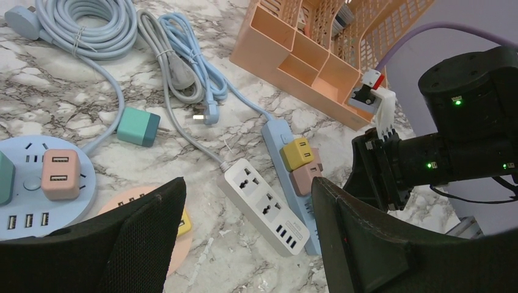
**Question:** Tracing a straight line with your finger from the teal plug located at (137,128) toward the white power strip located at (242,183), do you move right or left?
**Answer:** right

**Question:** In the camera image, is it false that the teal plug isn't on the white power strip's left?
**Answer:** yes

